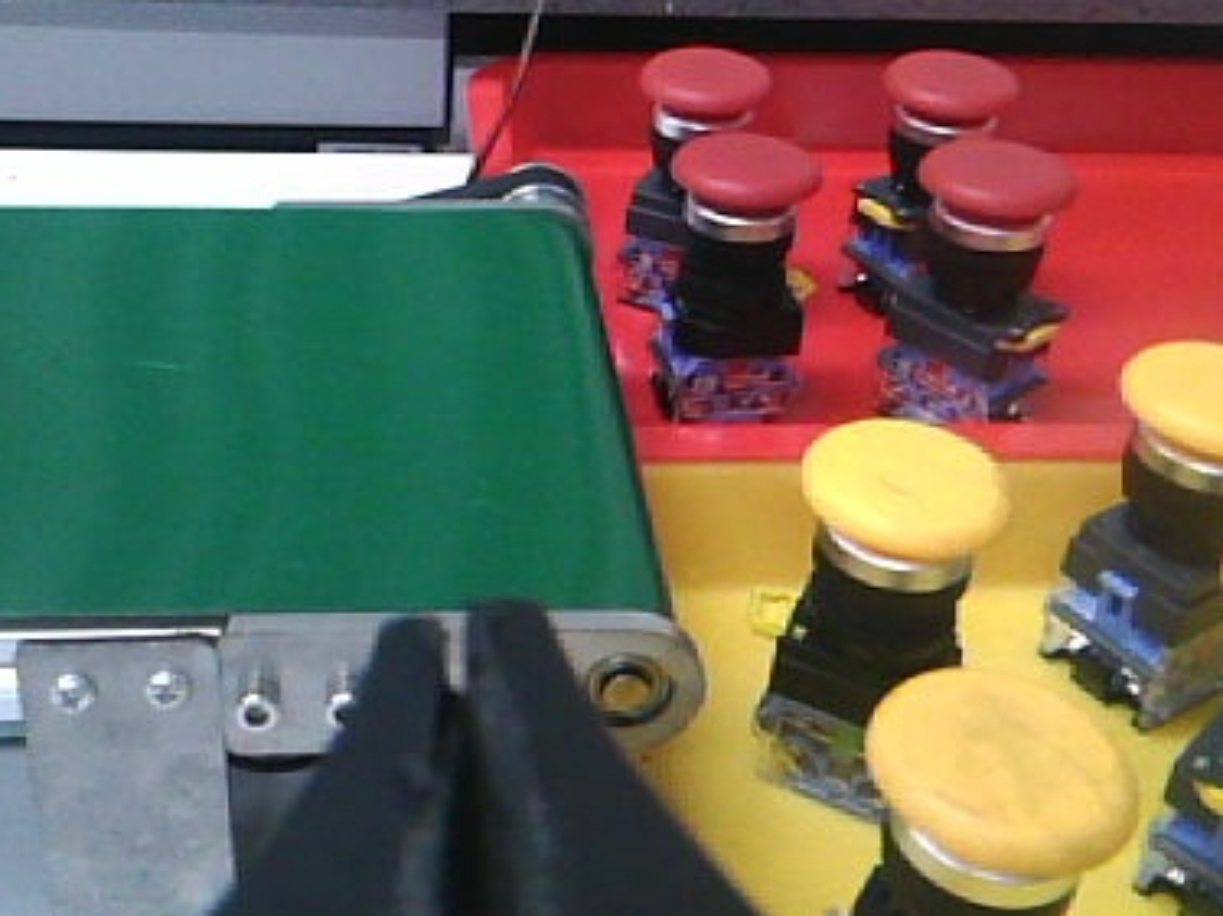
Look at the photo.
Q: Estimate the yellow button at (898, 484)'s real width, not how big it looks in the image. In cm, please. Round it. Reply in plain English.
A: My estimate is 4 centimeters.
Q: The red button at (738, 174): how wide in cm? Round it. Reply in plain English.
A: My estimate is 4 centimeters.
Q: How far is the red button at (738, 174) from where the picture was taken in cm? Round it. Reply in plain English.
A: Around 40 centimeters.
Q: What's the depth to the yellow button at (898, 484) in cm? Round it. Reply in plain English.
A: About 29 centimeters.
